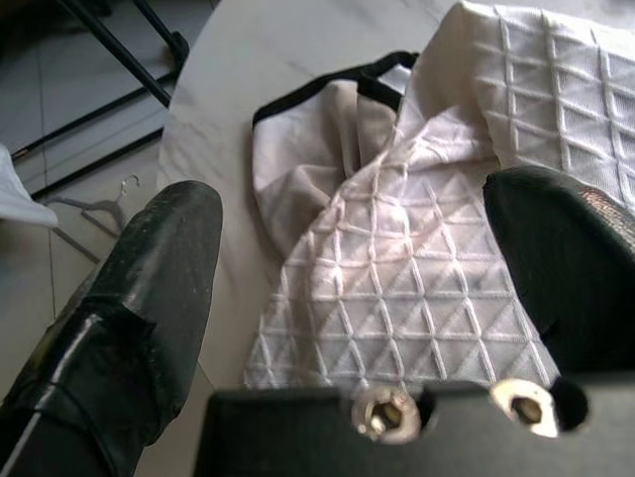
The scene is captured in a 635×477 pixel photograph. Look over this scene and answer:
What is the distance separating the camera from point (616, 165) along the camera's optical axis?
144 millimetres

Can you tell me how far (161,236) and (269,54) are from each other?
0.800 feet

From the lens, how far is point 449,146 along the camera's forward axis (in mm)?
173

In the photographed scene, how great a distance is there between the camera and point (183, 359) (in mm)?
70

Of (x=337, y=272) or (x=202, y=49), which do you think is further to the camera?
(x=202, y=49)

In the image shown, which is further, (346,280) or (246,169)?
(246,169)

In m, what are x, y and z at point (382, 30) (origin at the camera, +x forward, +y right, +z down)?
(0.247, 0.040, -0.128)

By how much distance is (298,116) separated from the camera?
9.09 inches

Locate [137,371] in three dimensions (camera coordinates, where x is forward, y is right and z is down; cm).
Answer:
(6.2, -2.7, 2.0)

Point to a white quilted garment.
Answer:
[398, 290]

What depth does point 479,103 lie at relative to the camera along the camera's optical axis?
0.167m

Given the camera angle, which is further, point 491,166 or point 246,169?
point 246,169

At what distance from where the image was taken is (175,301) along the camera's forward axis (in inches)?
2.66

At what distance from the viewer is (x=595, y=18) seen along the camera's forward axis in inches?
7.85

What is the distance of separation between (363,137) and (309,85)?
2.68 inches

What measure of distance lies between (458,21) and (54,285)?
0.977 meters

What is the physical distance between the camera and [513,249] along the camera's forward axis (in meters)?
0.090
